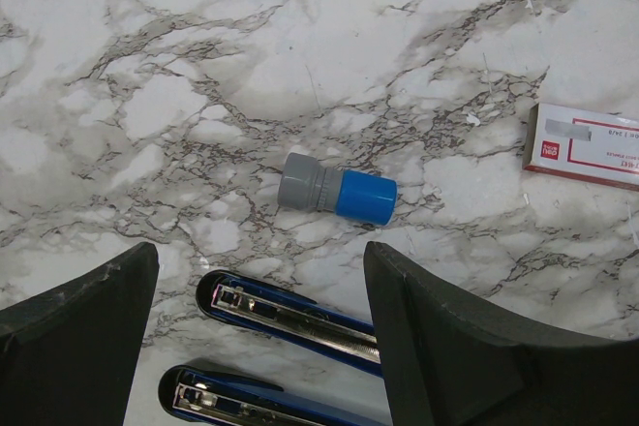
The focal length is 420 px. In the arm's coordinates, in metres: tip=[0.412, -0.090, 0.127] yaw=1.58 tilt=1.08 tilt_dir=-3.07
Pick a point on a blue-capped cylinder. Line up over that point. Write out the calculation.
Blue-capped cylinder: pixel (349, 193)
Spot straight below the gripper: (287, 266)
Error right in the image ~ 0.037 m
Error up in the image ~ 0.039 m
Image right, in the arm's axes = (cos(yaw), sin(yaw)) = (cos(1.58), sin(1.58)) = (-0.009, 1.000)
Image up, in the arm's axes = (-sin(yaw), cos(yaw)) = (-1.000, -0.009)
Move = error right * image right + error up * image up = 0.037 * (-0.009, 1.000) + 0.039 * (-1.000, -0.009) = (-0.039, 0.037) m
New position = tip + move = (0.412, -0.090) + (-0.039, 0.037) = (0.373, -0.053) m
Distance to move = sqrt((-0.039)**2 + 0.037**2) = 0.054 m
Lined up before the move (within 0.02 m)? 0.054 >= 0.02, so no
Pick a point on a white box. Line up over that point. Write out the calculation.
White box: pixel (588, 145)
Spot straight below the gripper: (287, 266)
Error right in the image ~ 0.177 m
Error up in the image ~ 0.066 m
Image right, in the arm's axes = (cos(yaw), sin(yaw)) = (cos(1.58), sin(1.58)) = (-0.009, 1.000)
Image up, in the arm's axes = (-sin(yaw), cos(yaw)) = (-1.000, -0.009)
Move = error right * image right + error up * image up = 0.177 * (-0.009, 1.000) + 0.066 * (-1.000, -0.009) = (-0.068, 0.176) m
New position = tip + move = (0.412, -0.090) + (-0.068, 0.176) = (0.344, 0.086) m
Distance to move = sqrt((-0.068)**2 + 0.176**2) = 0.189 m
Lined up before the move (within 0.02 m)? 0.189 >= 0.02, so no
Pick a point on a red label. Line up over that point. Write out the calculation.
Red label: pixel (551, 147)
Spot straight below the gripper: (287, 266)
Error right in the image ~ 0.156 m
Error up in the image ~ 0.066 m
Image right, in the arm's axes = (cos(yaw), sin(yaw)) = (cos(1.58), sin(1.58)) = (-0.009, 1.000)
Image up, in the arm's axes = (-sin(yaw), cos(yaw)) = (-1.000, -0.009)
Move = error right * image right + error up * image up = 0.156 * (-0.009, 1.000) + 0.066 * (-1.000, -0.009) = (-0.067, 0.155) m
New position = tip + move = (0.412, -0.090) + (-0.067, 0.155) = (0.345, 0.065) m
Distance to move = sqrt((-0.067)**2 + 0.155**2) = 0.169 m
Lined up before the move (within 0.02 m)? 0.169 >= 0.02, so no
